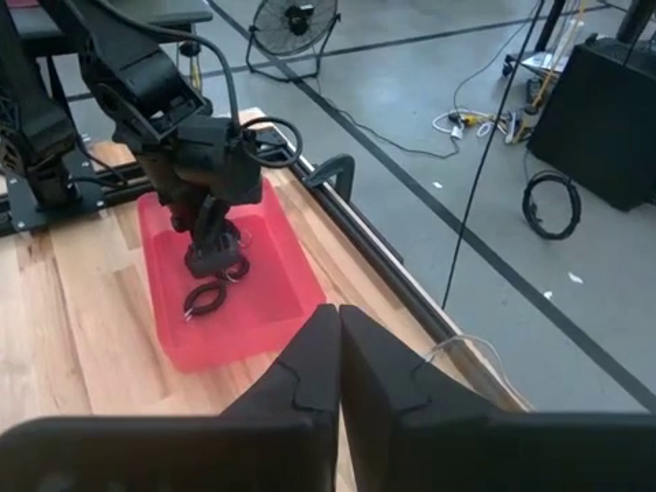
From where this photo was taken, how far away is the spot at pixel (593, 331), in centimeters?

Roughly 167.7 centimeters.

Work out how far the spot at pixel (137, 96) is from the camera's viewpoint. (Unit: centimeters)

Roughly 38.2 centimeters.

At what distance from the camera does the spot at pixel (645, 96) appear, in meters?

Roughly 1.944 meters.

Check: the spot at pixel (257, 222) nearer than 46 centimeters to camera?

No.

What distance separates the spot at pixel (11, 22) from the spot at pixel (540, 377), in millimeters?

Roughly 1639 millimeters.

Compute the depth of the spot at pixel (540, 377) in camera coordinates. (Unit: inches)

Roughly 59.6 inches.

